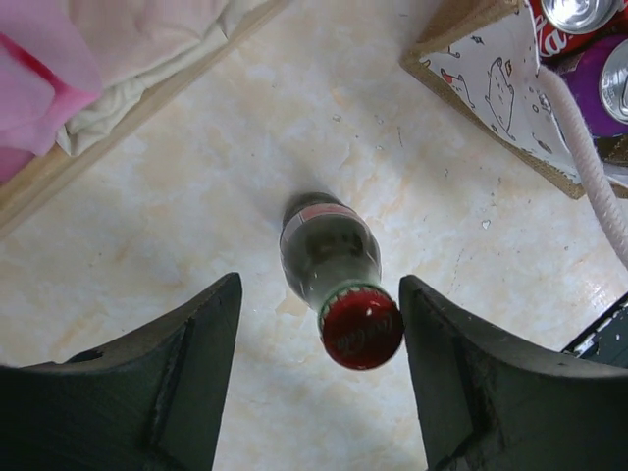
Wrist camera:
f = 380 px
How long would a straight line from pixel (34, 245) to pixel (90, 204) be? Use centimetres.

6.6

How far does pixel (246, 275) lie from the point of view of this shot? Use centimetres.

36.8

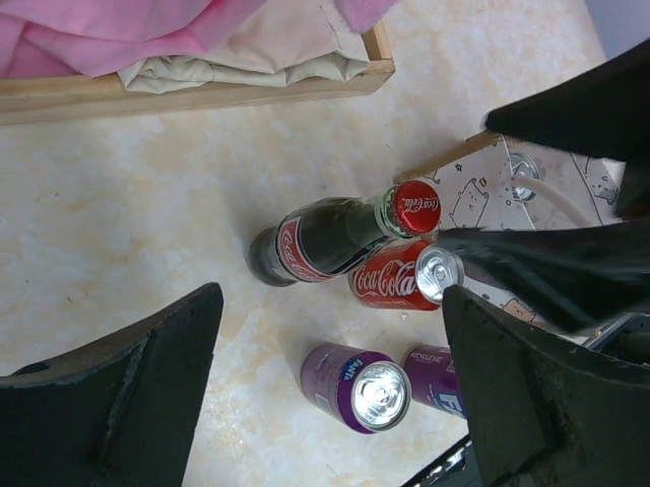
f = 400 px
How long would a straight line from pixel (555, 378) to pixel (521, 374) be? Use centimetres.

1.4

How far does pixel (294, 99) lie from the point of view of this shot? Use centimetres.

44.1

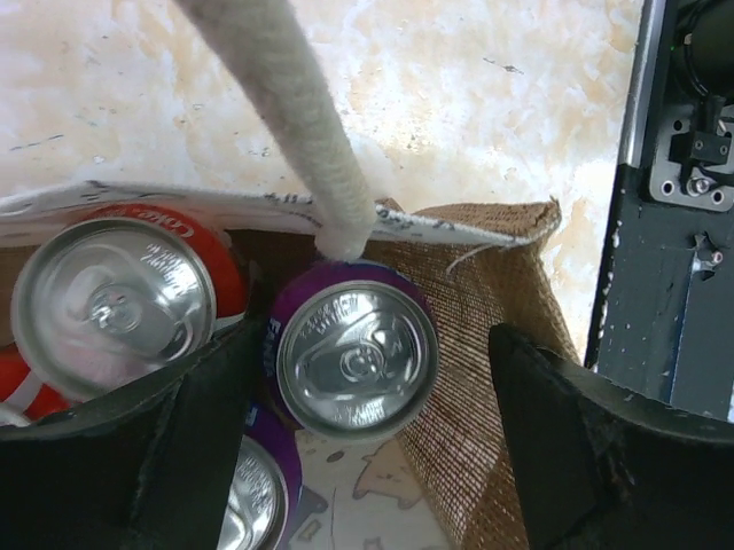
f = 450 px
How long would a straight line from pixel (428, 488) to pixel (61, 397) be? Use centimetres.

13.5

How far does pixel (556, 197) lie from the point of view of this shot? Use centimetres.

28.5

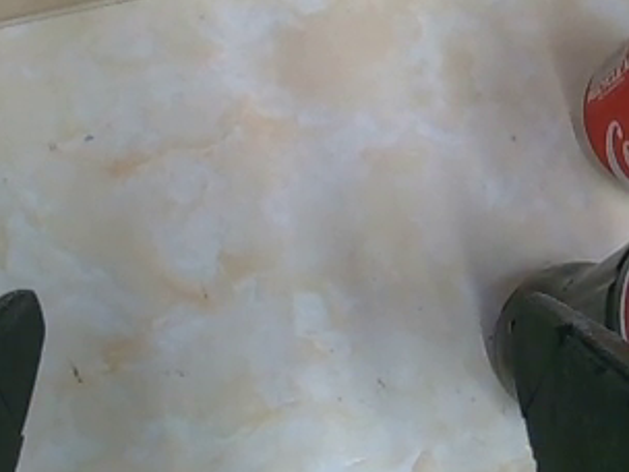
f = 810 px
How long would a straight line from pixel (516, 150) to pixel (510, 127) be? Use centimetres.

1.0

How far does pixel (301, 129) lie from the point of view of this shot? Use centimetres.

32.3

